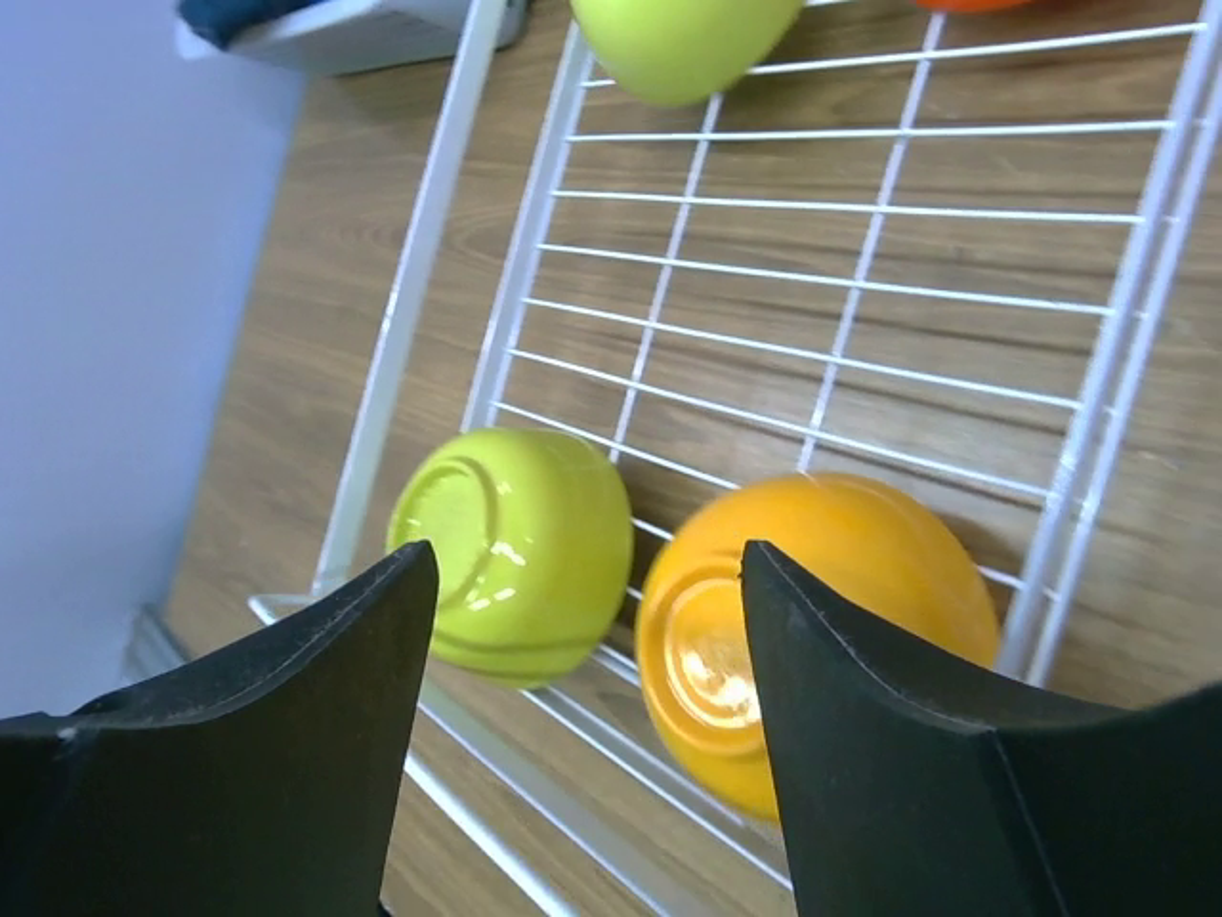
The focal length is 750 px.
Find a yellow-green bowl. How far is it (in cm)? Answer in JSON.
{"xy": [524, 514], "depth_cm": 26.9}
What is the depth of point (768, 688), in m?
0.125
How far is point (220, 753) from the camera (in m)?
0.070
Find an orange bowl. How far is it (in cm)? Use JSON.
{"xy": [854, 530], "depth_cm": 20.3}
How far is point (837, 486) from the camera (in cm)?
22.0
